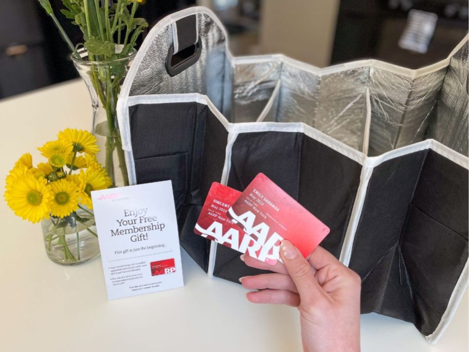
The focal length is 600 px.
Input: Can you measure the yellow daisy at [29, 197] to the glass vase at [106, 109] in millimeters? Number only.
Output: 165
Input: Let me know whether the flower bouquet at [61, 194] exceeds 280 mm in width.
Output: no
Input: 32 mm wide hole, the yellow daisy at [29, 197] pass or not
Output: no
